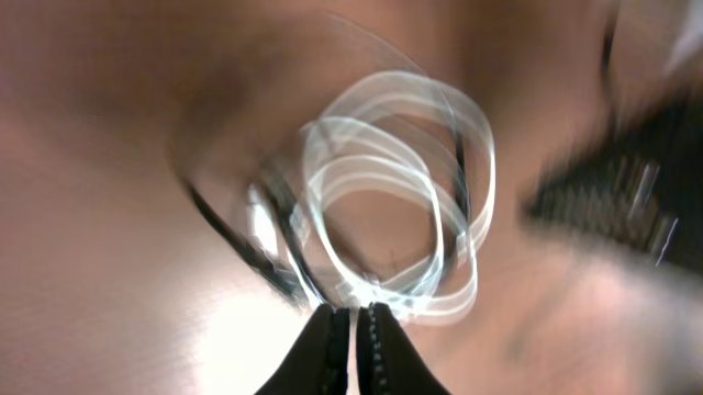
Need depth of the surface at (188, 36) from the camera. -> Its depth is about 18.8 cm.
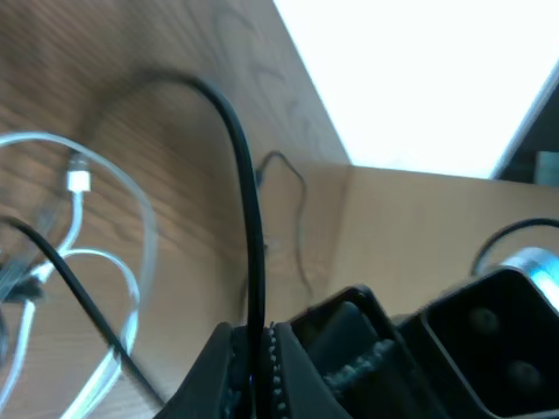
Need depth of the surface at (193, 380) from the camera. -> Its depth is about 6.5 cm.
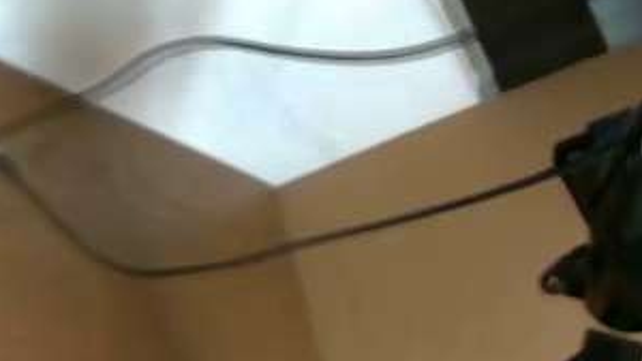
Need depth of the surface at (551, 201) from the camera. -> Its depth is about 99.8 cm.
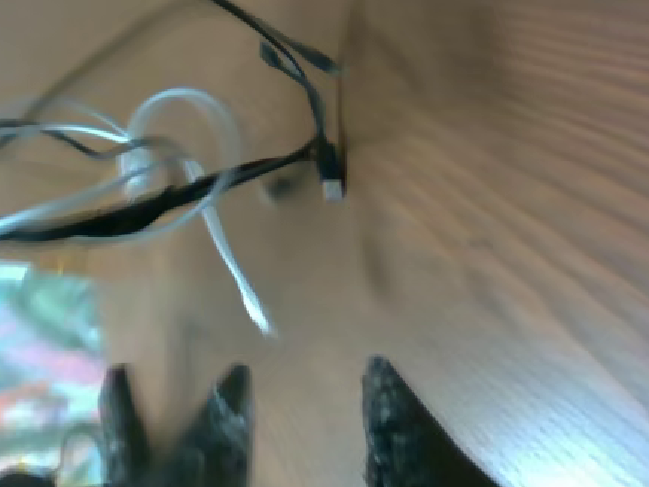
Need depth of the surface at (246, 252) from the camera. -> Its depth is about 42.2 cm.
